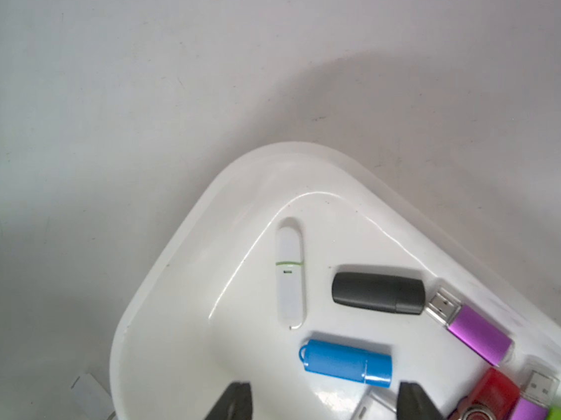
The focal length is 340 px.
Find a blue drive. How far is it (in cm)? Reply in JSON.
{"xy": [346, 362], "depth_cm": 19.4}
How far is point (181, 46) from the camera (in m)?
0.217
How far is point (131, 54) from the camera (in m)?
0.223
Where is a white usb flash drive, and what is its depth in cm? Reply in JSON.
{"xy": [289, 281], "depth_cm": 20.7}
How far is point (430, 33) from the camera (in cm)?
19.2
